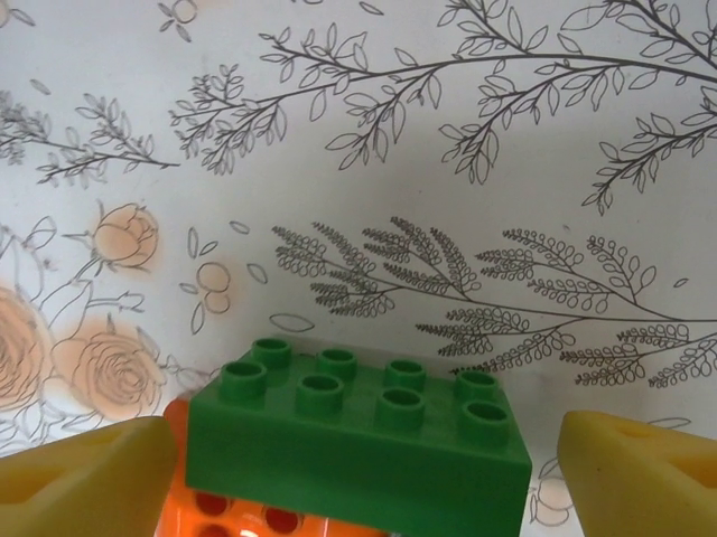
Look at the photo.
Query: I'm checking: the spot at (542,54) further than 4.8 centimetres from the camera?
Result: Yes
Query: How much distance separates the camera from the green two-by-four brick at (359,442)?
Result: The green two-by-four brick at (359,442) sits about 7.9 centimetres away.
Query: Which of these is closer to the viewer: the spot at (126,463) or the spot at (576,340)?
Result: Going with the spot at (126,463).
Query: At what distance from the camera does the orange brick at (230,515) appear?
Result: I'd estimate 9.6 centimetres.
